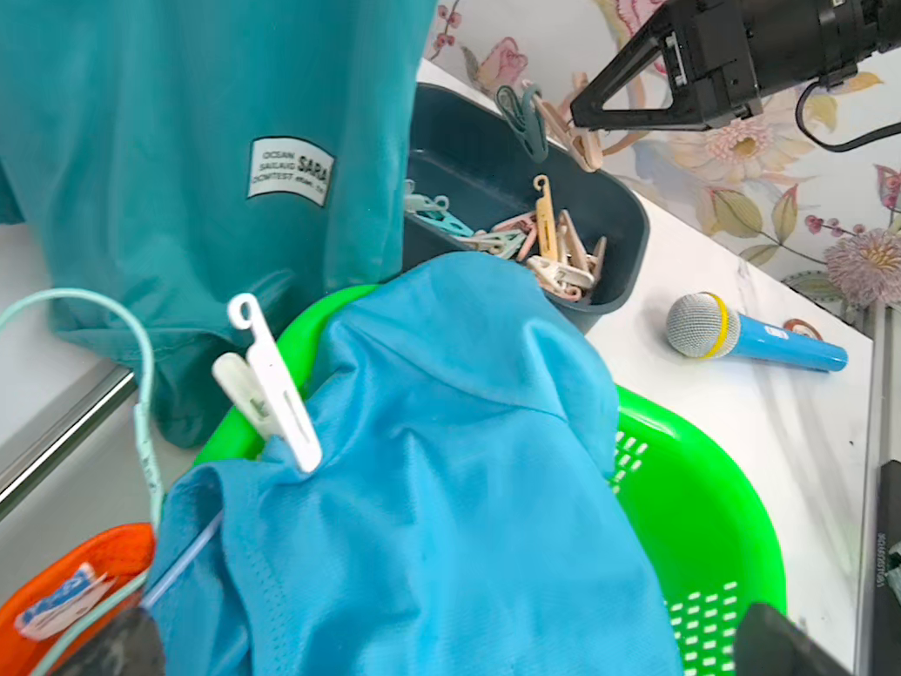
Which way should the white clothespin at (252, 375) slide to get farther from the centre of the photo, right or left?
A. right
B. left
B
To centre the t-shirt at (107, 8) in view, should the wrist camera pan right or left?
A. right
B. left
B
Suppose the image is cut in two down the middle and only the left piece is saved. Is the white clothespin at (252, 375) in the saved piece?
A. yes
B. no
A
